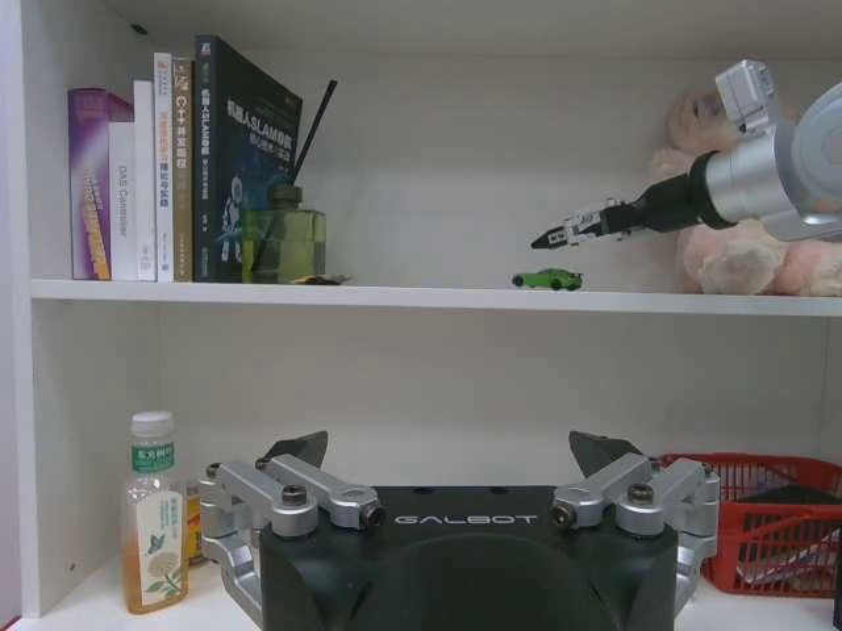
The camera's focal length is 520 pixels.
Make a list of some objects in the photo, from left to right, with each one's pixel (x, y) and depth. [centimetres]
- purple book: [91, 111]; 54.9 cm
- white book: [124, 260]; 55.9 cm
- white book: [144, 91]; 53.9 cm
- plastic tea bottle: [154, 540]; 53.7 cm
- white book: [162, 61]; 53.9 cm
- brown book: [182, 67]; 53.9 cm
- yellow container: [195, 556]; 62.6 cm
- dark blue book: [247, 124]; 60.8 cm
- green glass bottle: [283, 242]; 61.1 cm
- green toy car: [555, 279]; 58.6 cm
- pink plush toy: [745, 258]; 51.2 cm
- red plastic basket: [788, 550]; 58.3 cm

